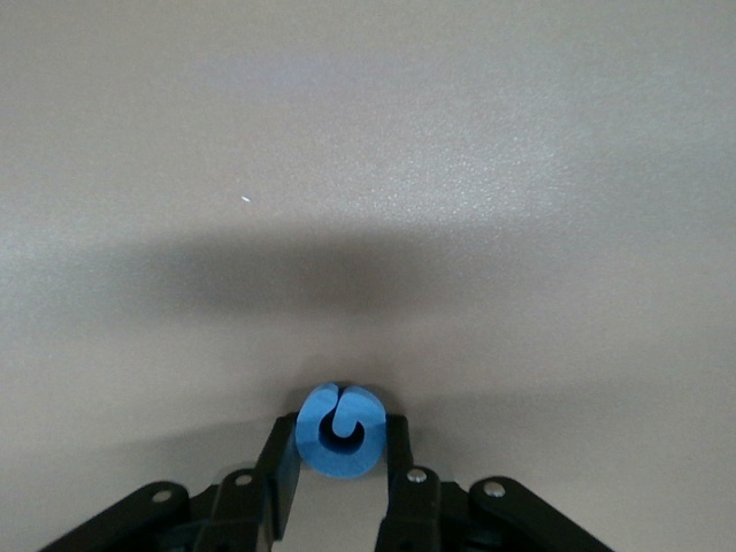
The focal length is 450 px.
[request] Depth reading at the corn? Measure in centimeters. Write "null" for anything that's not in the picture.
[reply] null
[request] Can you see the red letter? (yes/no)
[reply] No.
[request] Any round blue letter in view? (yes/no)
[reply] Yes.
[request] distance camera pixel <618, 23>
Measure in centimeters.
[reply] 13.8
